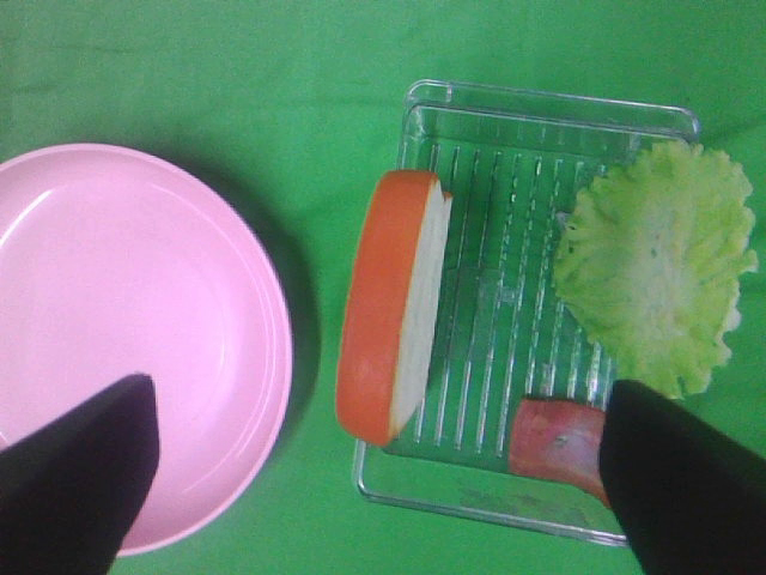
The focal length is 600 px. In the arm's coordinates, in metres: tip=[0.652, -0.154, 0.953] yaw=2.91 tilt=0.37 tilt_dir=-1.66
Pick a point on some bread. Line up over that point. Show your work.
Bread: at (395, 300)
Going straight down, the gripper lands at: (390, 363)
Error right in the picture ≈ 0.001 m
Error up in the picture ≈ 0.020 m
Picture right, in the arm's axes = (cos(yaw), sin(yaw)) = (cos(2.91), sin(2.91)) = (-0.973, 0.230)
Picture up, in the arm's axes = (-sin(yaw), cos(yaw)) = (-0.230, -0.973)
Move = error right * picture right + error up * picture up = 0.001 * (-0.973, 0.230) + 0.020 * (-0.230, -0.973) = (-0.006, -0.019) m
New position = tip + move = (0.652, -0.154) + (-0.006, -0.019) = (0.646, -0.173) m
Distance to move = sqrt((-0.006)^2 + (-0.019)^2) = 0.01992 m
Lined up already (within 0.02 m)? 0.01992 < 0.02, so yes
